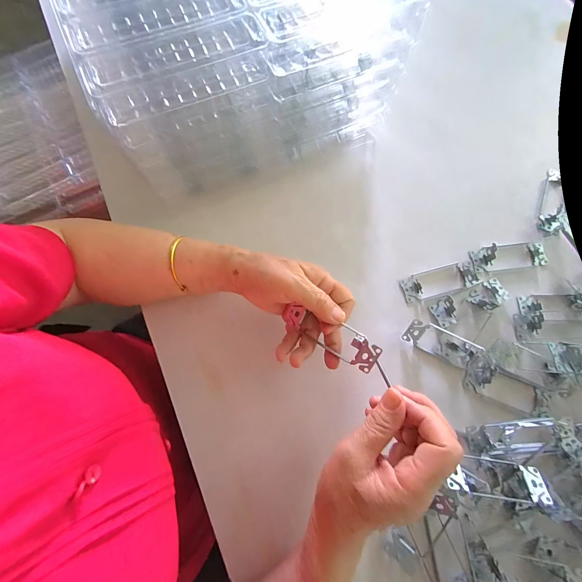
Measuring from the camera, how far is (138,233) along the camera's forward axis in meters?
0.320

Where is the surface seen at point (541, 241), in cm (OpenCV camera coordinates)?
(35.7, -7.0, 39.7)

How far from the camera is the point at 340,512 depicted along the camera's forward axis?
8.59 inches

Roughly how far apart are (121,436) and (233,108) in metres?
0.336

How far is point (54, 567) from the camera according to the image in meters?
0.172

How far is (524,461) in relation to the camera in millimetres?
310

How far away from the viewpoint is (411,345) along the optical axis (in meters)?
0.359

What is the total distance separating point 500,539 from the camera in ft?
0.978

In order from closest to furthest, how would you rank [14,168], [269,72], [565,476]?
[269,72], [565,476], [14,168]

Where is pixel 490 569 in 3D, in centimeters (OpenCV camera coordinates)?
(21.5, 29.9, 30.0)

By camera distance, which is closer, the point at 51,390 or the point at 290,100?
the point at 51,390

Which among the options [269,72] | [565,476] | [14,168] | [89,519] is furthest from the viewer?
[14,168]

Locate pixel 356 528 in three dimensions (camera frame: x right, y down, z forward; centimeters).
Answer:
(5.0, 18.1, 21.3)

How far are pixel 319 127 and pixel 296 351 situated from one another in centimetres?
30.1

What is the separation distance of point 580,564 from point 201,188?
60.2 cm

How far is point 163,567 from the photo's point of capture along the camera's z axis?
8.45 inches

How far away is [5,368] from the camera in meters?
0.190

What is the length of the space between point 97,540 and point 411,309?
0.374 meters

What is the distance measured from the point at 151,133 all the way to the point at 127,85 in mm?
48

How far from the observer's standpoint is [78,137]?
0.674m

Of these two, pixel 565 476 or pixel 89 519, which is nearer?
pixel 89 519

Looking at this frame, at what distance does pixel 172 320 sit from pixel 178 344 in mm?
33

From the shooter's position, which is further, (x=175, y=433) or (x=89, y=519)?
(x=175, y=433)
